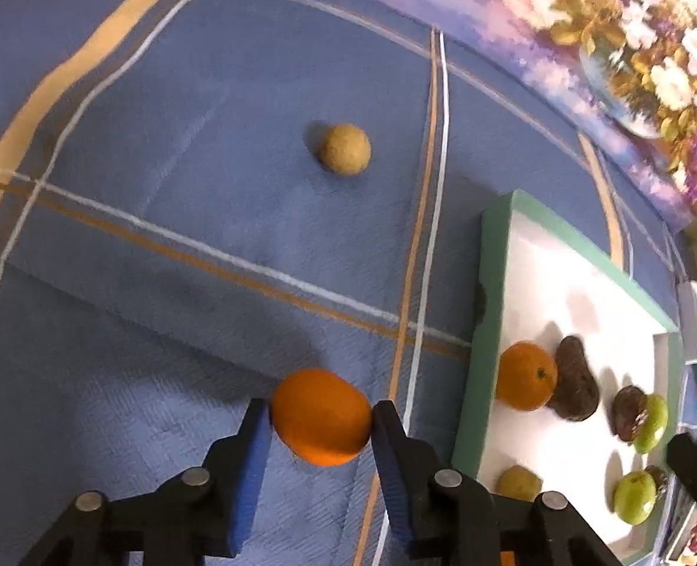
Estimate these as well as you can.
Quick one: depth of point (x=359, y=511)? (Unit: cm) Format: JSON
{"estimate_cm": 13.6}
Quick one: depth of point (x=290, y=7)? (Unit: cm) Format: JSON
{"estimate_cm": 21.4}
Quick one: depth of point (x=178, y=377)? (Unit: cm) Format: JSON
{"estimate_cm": 12.6}
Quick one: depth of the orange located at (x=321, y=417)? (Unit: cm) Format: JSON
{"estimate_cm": 10.2}
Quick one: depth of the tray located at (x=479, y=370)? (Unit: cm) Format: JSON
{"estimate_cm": 16.0}
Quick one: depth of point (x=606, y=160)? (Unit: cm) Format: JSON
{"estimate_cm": 34.4}
